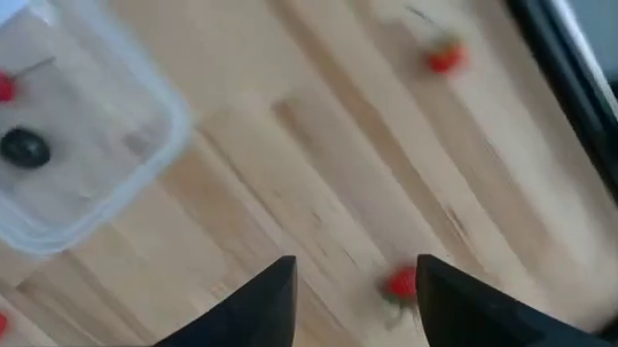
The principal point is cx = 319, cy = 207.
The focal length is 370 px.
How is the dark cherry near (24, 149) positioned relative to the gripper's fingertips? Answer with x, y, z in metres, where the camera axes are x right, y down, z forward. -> (-0.193, -0.053, 0.112)
